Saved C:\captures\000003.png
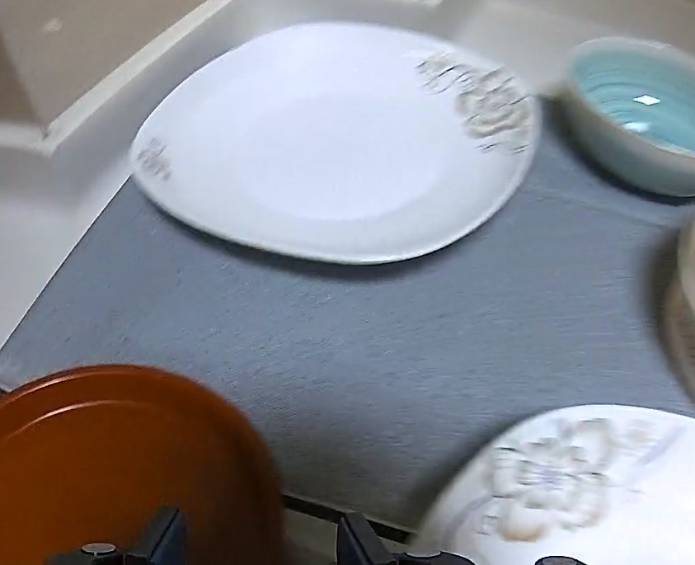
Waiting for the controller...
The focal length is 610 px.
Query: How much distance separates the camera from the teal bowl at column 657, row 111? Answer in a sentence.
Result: The camera is separated from the teal bowl at column 657, row 111 by 35.3 centimeters.
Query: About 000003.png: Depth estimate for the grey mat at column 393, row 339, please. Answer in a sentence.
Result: The camera is separated from the grey mat at column 393, row 339 by 27.1 centimeters.
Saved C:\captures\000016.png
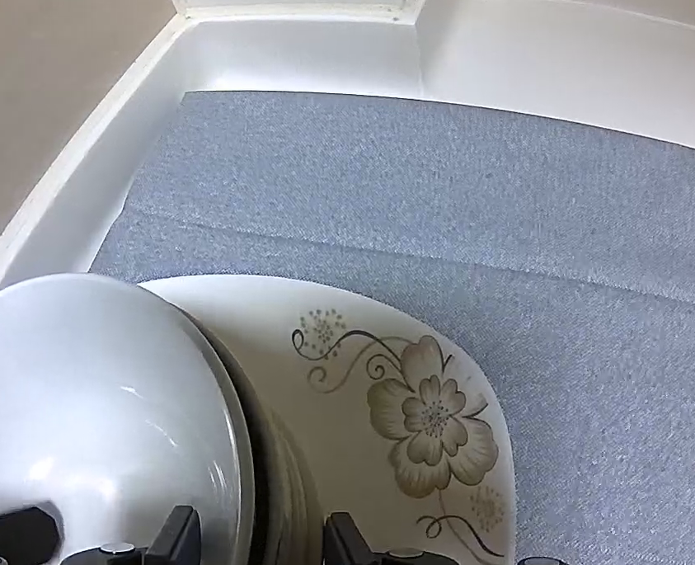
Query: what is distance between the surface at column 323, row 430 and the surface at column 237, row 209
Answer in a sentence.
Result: Going straight from the surface at column 323, row 430 to the surface at column 237, row 209 covers 14.1 centimeters.
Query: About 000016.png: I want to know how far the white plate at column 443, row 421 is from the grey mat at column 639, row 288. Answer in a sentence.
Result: The distance separating the white plate at column 443, row 421 and the grey mat at column 639, row 288 is roughly 12.5 centimeters.
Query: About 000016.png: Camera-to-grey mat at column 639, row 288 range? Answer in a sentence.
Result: The distance between the camera and the grey mat at column 639, row 288 comes out to 26.0 centimeters.
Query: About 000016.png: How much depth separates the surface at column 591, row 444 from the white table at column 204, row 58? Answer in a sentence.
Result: The difference in camera distance, the white table at column 204, row 58 minus the surface at column 591, row 444, is 15.3 centimeters.
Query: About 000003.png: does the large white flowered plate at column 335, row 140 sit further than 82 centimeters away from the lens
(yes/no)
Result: no
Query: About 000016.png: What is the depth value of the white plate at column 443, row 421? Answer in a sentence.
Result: The scene depth at the white plate at column 443, row 421 is 20.1 centimeters.
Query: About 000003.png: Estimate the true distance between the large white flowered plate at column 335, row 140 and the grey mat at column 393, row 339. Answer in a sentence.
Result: Taking depth into account, the large white flowered plate at column 335, row 140 and the grey mat at column 393, row 339 are 14.1 centimeters apart.
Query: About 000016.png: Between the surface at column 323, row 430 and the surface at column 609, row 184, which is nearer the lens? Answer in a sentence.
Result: Out of the surface at column 609, row 184 and the surface at column 323, row 430, closest to the camera is the surface at column 323, row 430.
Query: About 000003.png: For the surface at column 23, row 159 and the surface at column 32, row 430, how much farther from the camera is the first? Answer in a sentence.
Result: Taking the surface at column 32, row 430 as the reference, the surface at column 23, row 159 is farther away by 9.3 centimeters.
